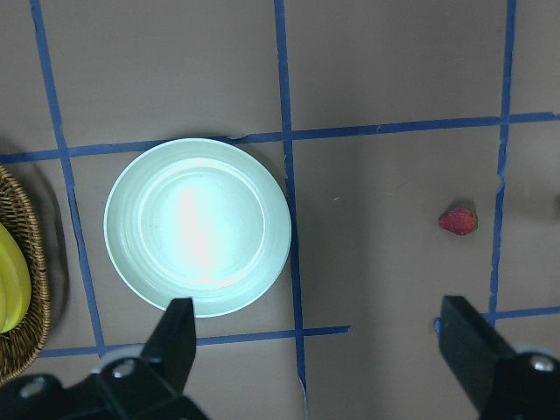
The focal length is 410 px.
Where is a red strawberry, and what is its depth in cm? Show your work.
Pixel: (459, 220)
Endpoints: (458, 206), (458, 234)
Apparent size = 234 - 206 = 28 px
True size ≈ 3.1 cm
Depth = focal length * true size / apparent size = 410 * 3.1 / 28 = 45.4 cm
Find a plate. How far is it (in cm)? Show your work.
Pixel: (197, 227)
Endpoints: (106, 206), (288, 247)
Apparent size = sqrt((288 - 106)^2 + (247 - 206)^2) = 187 px
True size ≈ 19.8 cm
Depth = focal length * true size / apparent size = 410 * 19.8 / 187 = 43.4 cm
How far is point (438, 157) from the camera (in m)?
0.453
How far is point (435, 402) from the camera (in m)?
0.531
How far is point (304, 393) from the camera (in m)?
0.518
